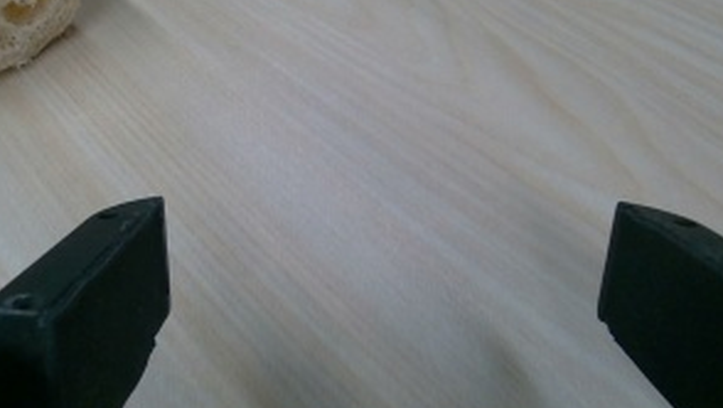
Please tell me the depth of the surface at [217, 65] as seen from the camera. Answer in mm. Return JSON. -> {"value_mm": 163}
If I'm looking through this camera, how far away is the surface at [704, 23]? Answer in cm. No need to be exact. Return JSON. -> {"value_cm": 18}
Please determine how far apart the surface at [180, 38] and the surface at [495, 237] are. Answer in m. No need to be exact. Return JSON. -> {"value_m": 0.12}
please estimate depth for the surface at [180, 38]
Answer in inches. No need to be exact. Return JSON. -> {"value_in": 7}
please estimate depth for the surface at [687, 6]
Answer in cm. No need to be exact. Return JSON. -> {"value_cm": 18}
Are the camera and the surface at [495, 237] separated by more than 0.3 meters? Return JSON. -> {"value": false}
